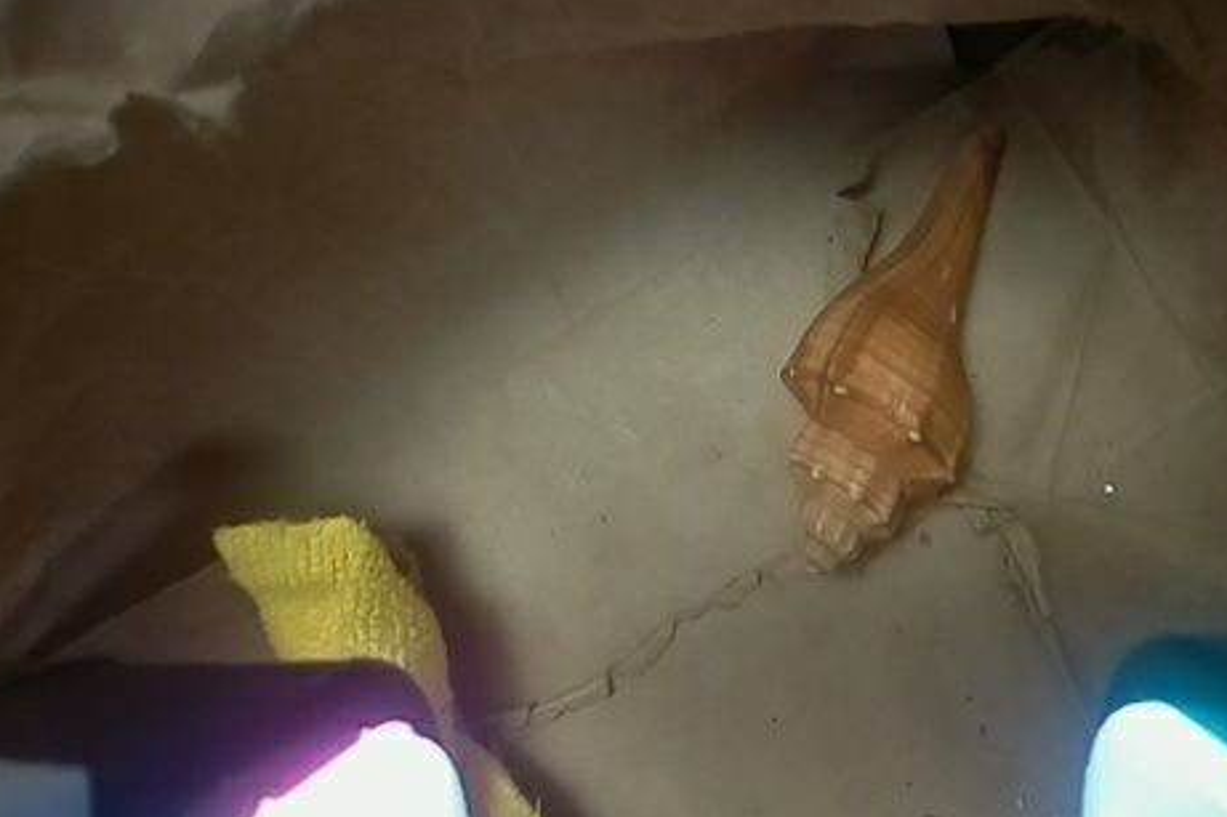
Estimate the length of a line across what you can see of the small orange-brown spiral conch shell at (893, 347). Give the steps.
Real size ≈ 2.7 cm
Opposite edges: (803, 337), (962, 356)
Apparent size = √((962 − 803)² + (356 − 337)²) = 160 px
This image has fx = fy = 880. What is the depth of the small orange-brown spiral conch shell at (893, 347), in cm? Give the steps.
Distance from the camera = focal length × real size ÷ apparent size = 880 × 2.7 ÷ 160 = 14.8 cm
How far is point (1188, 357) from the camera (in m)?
0.165
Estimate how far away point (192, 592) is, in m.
0.163
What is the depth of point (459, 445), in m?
0.169
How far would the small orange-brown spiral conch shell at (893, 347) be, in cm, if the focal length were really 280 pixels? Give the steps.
Distance from the camera = focal length × real size ÷ apparent size = 280 × 2.7 ÷ 160 = 4.7 cm
